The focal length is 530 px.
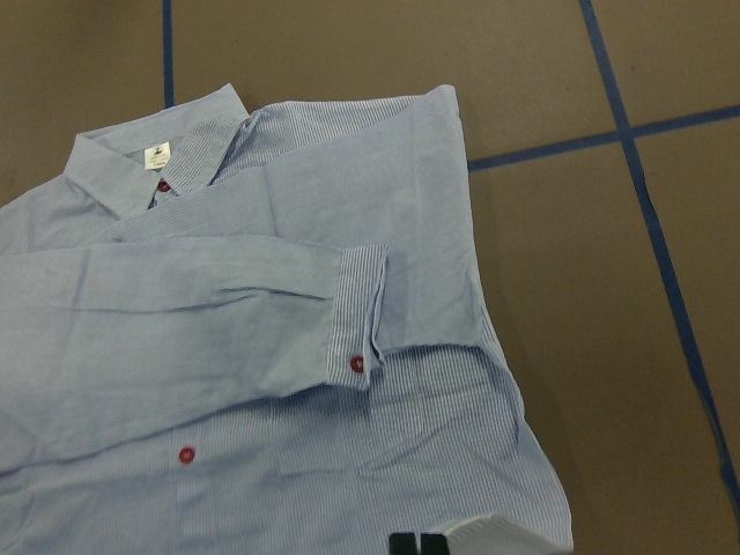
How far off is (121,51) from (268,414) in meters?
0.41

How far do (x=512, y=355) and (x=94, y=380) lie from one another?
0.34 meters

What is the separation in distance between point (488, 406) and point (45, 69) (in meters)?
0.56

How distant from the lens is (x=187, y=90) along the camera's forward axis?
0.52 metres

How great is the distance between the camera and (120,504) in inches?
16.36

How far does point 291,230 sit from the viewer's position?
1.480ft

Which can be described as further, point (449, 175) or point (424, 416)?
point (449, 175)

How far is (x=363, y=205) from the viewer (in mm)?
447

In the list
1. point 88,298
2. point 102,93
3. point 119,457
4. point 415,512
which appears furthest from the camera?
point 102,93

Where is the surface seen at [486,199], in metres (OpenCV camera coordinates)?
(0.093, -0.062, 0.435)

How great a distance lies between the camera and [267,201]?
45.8 cm

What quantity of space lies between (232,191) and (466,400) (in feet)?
0.86

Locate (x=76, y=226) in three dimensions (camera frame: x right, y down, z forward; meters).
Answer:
(-0.272, -0.046, 0.494)

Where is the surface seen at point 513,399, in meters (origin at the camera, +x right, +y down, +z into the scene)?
(0.103, 0.089, 0.386)

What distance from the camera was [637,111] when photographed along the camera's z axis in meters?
0.43

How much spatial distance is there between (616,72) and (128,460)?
0.51 m

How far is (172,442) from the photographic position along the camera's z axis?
1.387 feet

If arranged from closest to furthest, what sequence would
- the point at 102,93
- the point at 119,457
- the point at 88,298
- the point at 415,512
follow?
1. the point at 415,512
2. the point at 119,457
3. the point at 88,298
4. the point at 102,93

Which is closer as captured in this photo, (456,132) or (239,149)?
(456,132)

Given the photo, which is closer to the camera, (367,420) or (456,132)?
(367,420)

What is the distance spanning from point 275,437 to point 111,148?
12.52 inches

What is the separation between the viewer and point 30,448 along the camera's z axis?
44.2 cm

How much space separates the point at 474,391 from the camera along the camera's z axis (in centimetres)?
39.4
